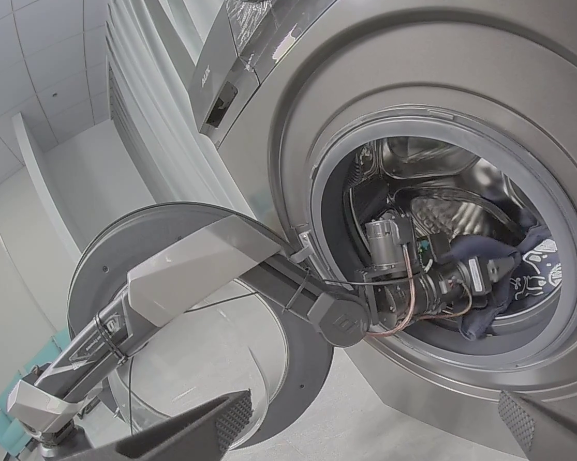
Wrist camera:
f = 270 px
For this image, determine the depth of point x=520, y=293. 32.3cm
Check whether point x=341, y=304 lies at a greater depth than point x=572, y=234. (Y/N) Y
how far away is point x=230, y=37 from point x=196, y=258 24.0cm
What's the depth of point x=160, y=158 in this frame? 232.4cm
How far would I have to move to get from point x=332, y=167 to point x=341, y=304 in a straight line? 14.1cm
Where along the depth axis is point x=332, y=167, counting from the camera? 27.6cm
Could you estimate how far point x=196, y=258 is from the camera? 26.1cm
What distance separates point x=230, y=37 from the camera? 27.8cm
